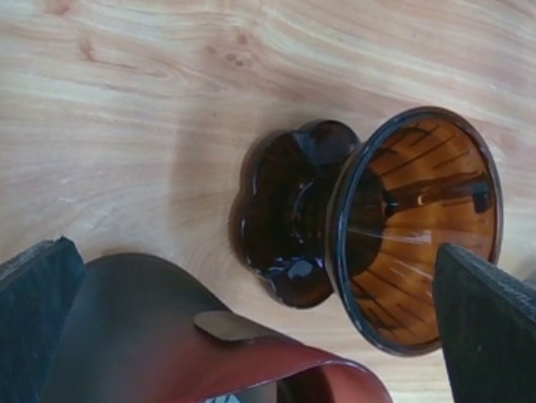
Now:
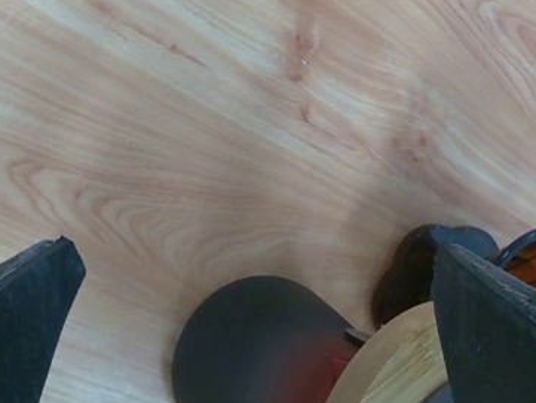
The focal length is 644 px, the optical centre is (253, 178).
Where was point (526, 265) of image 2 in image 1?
[389, 153]
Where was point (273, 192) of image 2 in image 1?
[78, 158]
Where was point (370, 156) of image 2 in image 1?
[185, 77]
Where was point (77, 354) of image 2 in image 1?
out of view
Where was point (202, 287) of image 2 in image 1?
hidden
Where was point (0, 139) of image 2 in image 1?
out of view
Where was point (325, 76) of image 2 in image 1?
out of view
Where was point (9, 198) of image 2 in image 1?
out of view
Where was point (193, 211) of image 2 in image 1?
out of view
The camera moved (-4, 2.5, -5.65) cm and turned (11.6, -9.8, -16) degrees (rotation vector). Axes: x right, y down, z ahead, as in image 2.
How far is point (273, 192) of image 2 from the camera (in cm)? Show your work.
In image 1: (78, 158)
Lens distortion: small
Corrected for the turn = (78, 158) rotated by (-11.6, 9.8, 16) degrees = (184, 255)
Parallax in x = 184 - 273 = -89 px
Pixels from centre = 184 - 253 = -69 px
Depth = (focal length * move right - pixels from centre * move ahead) / parallax = (644 * (-4) - (-69) * (-5.65)) / (-89) = (-2576 - 389.85) / (-89) = -2965.85 / (-89) = 33.3 cm
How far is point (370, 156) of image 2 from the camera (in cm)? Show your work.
In image 1: (185, 77)
Lens distortion: small
Corrected for the turn = (185, 77) rotated by (-11.6, 9.8, 16) degrees = (307, 208)
Parallax in x = 307 - 370 = -63 px
Pixels from centre = 307 - 253 = 54 px
Depth = (focal length * move right - pixels from centre * move ahead) / parallax = (644 * (-4) - 54 * (-5.65)) / (-63) = (-2576 - (-305.1)) / (-63) = -2270.9 / (-63) = 36.0 cm
